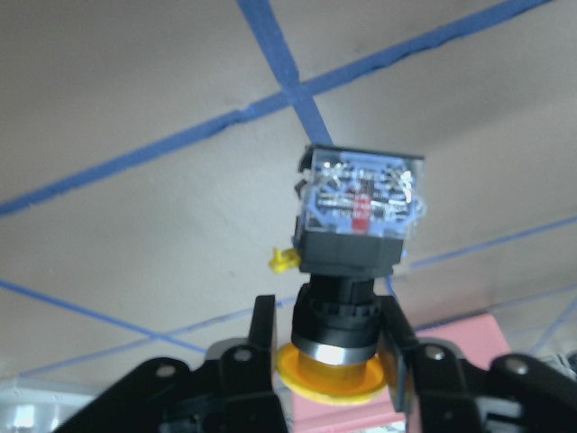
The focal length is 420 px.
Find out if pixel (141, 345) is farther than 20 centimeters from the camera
yes

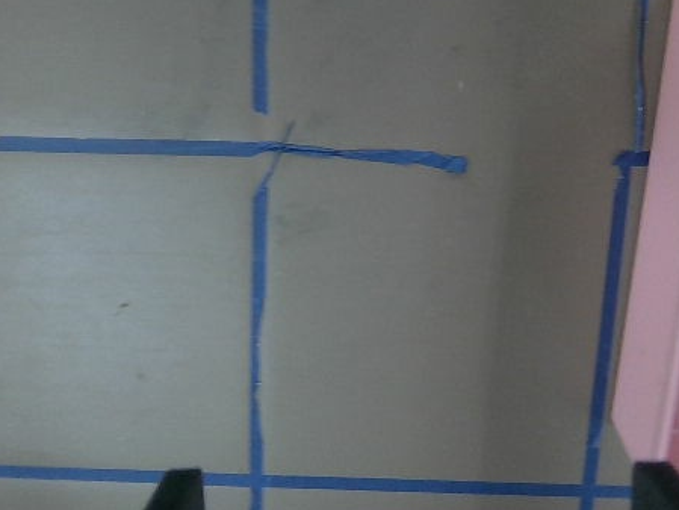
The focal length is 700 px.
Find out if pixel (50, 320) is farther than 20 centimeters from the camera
yes

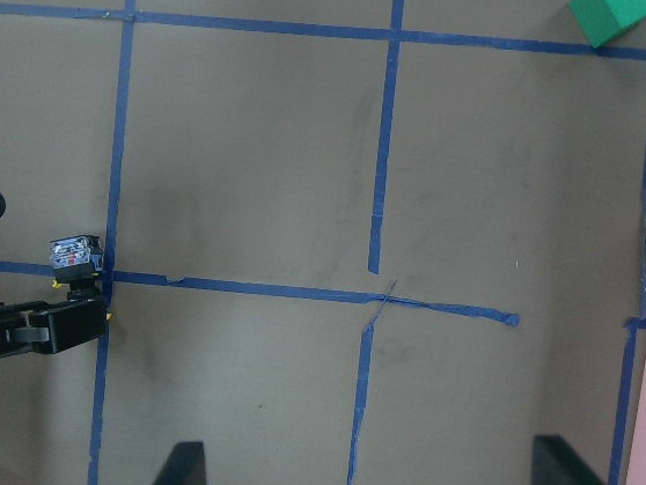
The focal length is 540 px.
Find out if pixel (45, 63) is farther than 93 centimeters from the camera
no

